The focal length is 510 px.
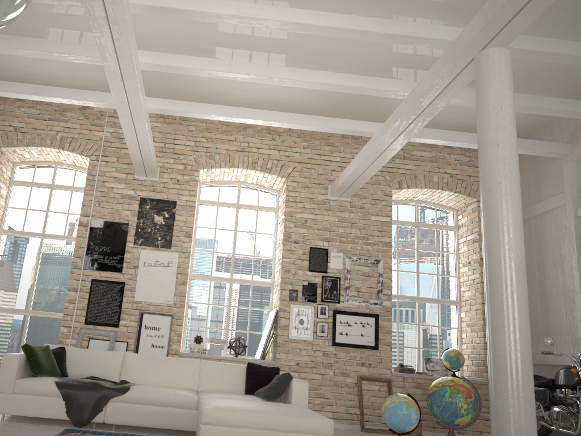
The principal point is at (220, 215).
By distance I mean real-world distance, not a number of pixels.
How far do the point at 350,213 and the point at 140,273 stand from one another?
3.48 meters

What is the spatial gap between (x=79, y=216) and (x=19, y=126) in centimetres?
174

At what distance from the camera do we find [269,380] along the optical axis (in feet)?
19.8

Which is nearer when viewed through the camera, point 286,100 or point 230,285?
point 286,100

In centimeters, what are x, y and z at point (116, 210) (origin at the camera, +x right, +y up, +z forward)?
(-164, 7, 797)

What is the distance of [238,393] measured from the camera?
19.9ft

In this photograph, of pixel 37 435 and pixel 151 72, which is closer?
pixel 37 435

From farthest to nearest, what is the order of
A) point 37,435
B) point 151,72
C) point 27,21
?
point 151,72 > point 27,21 > point 37,435

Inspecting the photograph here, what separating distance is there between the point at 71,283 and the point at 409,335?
5.55 meters

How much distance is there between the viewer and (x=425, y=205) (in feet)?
29.7

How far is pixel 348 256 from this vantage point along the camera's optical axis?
7.97 metres

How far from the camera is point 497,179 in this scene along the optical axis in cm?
330

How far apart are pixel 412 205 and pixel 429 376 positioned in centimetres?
299

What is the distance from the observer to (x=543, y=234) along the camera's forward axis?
7737 mm

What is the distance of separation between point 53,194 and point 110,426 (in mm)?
4464

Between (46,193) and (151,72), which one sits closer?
(151,72)

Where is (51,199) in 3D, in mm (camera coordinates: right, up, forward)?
(-2895, 272, 8673)

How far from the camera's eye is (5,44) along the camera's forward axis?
594cm

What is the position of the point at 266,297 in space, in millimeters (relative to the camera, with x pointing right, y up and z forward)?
(772, -1367, 8458)

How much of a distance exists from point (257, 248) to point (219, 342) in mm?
1731

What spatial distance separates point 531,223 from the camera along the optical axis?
316 inches

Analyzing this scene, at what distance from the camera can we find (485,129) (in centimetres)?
344

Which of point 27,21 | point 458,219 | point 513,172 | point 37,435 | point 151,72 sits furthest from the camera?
point 458,219
